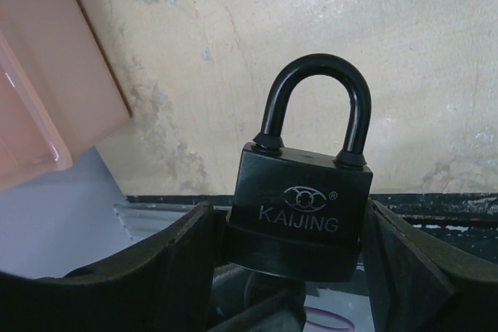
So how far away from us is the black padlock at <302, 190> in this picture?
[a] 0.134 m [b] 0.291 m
a
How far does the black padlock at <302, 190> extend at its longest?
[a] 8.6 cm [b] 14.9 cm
a
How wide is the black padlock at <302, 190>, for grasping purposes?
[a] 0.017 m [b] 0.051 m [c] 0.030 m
b
